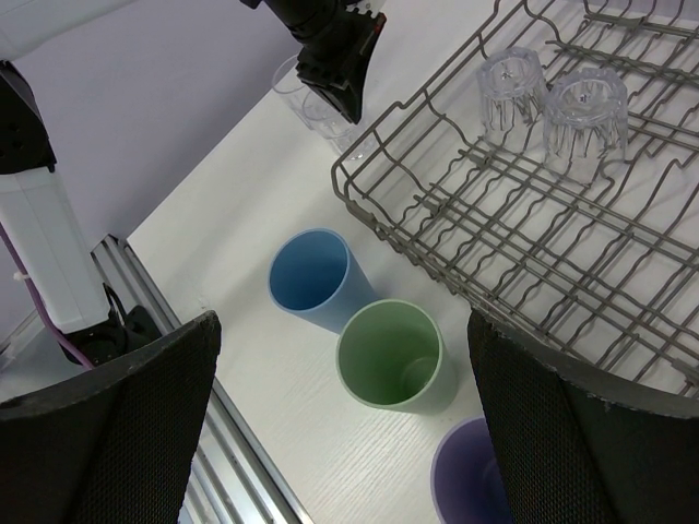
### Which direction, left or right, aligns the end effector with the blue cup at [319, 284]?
It's left for the blue cup at [319, 284].

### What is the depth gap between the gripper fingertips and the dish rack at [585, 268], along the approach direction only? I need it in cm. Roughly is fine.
19 cm ahead.

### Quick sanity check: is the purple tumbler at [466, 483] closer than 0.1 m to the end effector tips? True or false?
False.

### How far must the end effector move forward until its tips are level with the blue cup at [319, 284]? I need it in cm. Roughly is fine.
20 cm more.

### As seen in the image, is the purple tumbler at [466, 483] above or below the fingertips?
In the image, the purple tumbler at [466, 483] is below the fingertips.

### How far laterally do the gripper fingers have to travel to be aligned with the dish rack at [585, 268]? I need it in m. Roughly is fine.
It's 0.24 m right.

